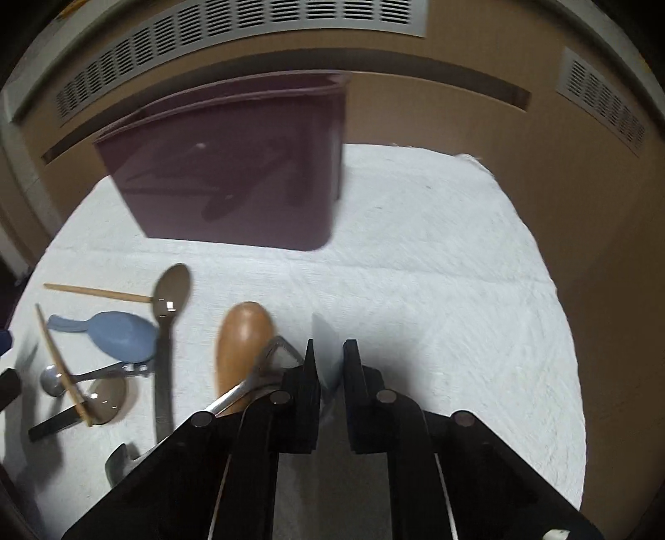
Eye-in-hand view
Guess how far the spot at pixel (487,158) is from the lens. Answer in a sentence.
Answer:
The spot at pixel (487,158) appears at a camera distance of 267 millimeters.
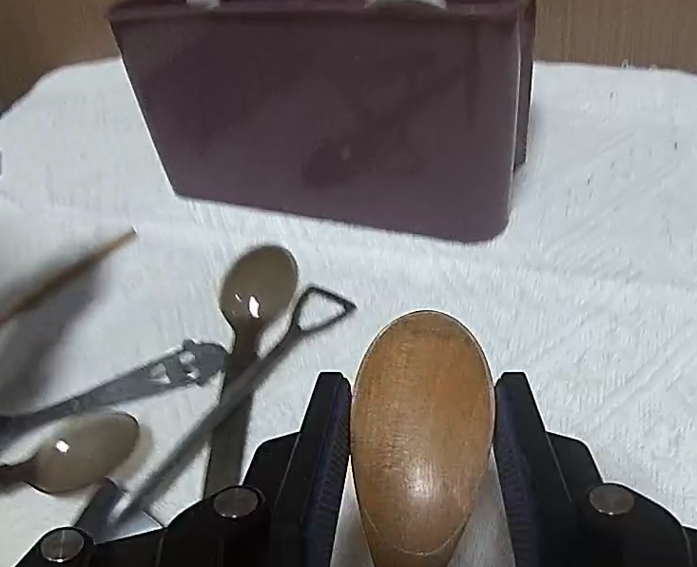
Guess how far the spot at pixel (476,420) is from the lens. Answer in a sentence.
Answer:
The spot at pixel (476,420) appears at a camera distance of 122 millimeters.
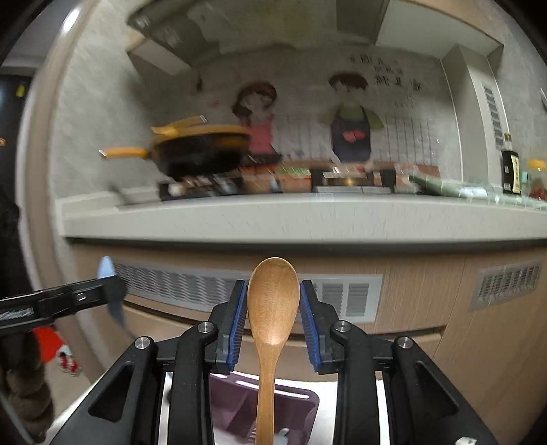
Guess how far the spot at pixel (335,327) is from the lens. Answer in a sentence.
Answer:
The spot at pixel (335,327) appears at a camera distance of 77 millimeters.
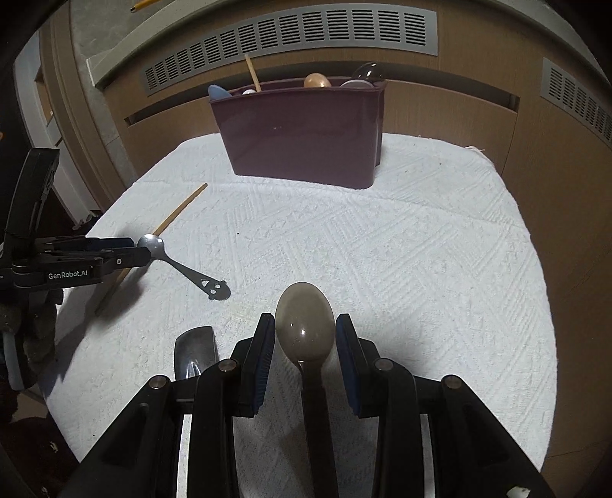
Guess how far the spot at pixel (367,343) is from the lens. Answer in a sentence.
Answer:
The spot at pixel (367,343) appears at a camera distance of 96 millimeters.
